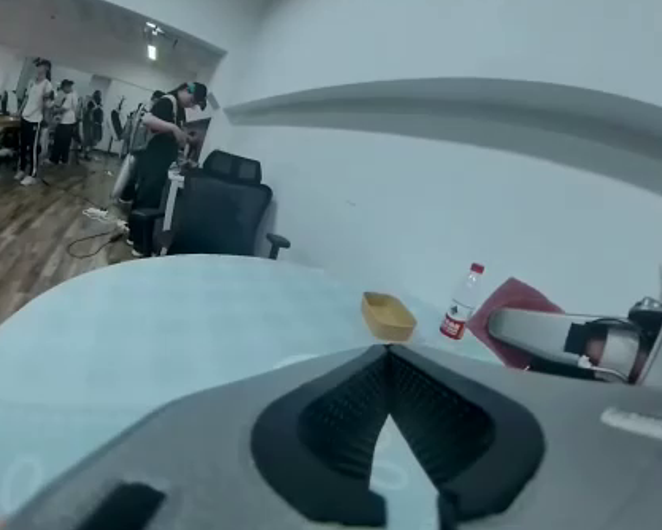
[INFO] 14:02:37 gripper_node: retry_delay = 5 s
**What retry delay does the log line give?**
The log line gives a retry delay of 5 s.

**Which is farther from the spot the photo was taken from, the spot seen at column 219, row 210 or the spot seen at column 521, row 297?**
the spot seen at column 219, row 210

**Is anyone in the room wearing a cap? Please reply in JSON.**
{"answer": "yes"}

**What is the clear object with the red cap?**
It is a plastic bottle with a red and white label.

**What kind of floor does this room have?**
A brown wood-look floor

